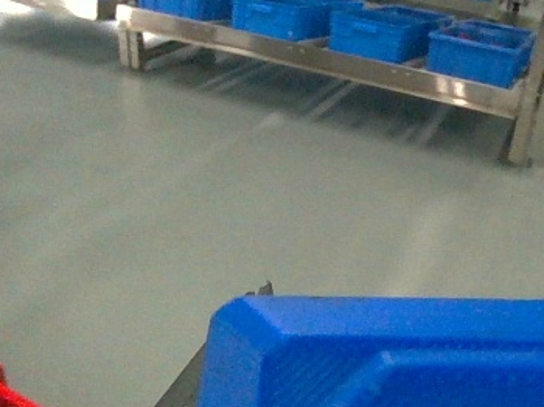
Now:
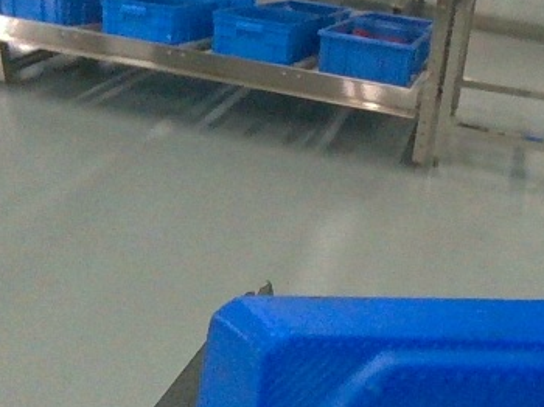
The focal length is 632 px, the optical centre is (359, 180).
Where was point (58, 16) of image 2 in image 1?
[193, 11]
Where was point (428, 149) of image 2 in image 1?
[523, 150]
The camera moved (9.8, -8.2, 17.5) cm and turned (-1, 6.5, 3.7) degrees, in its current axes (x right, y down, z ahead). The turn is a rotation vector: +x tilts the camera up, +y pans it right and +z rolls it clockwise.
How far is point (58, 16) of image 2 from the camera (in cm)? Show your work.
In image 1: (193, 11)
Lens distortion: small
Corrected for the turn = (193, 11) rotated by (1, -6.5, -3.7) degrees = (101, 6)
Shift in x = 101 - 58 = 43 px
Pixels from centre = 101 - 359 = -258 px
Depth = (focal length * move right - pixels from centre * move ahead) / shift = (632 * 9.8 - (-258) * 17.5) / 43 = (6193.6 - (-4515)) / 43 = 10708.6 / 43 = 249.0 cm
